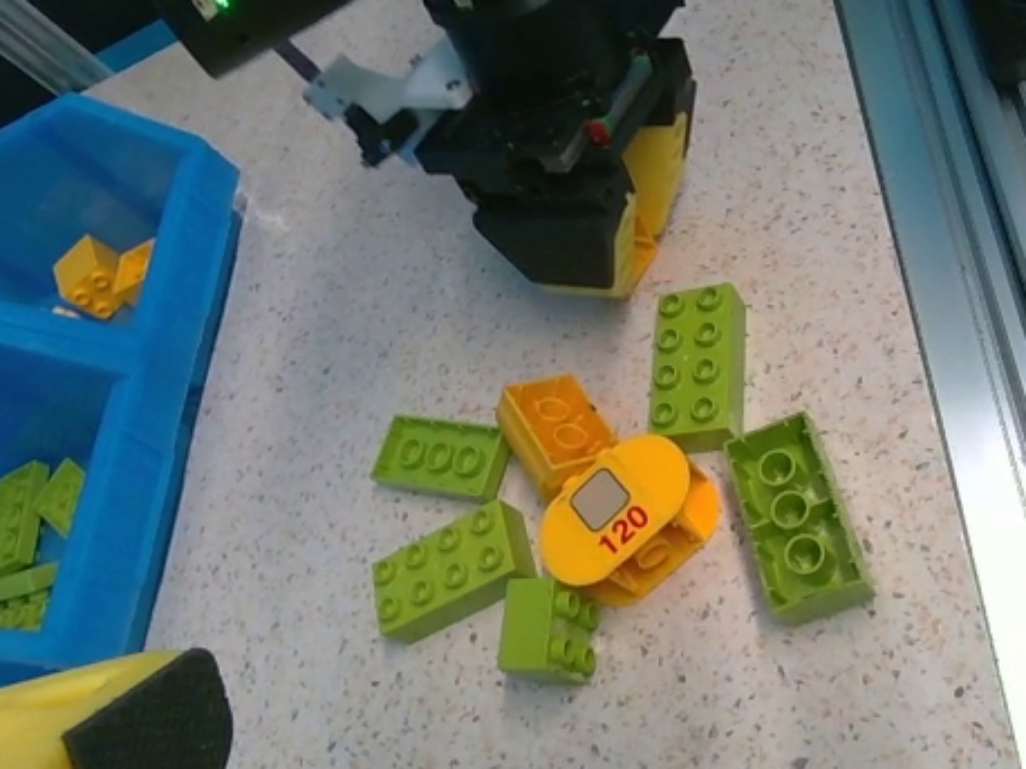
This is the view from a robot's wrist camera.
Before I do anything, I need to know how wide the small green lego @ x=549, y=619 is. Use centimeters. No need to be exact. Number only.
3

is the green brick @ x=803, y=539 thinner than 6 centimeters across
Yes.

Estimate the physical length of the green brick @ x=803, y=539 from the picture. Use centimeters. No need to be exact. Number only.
7

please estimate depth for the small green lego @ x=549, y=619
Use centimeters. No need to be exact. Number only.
30

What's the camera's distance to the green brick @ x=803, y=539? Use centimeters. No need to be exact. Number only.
28

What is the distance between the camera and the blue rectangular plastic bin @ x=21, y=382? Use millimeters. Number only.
437

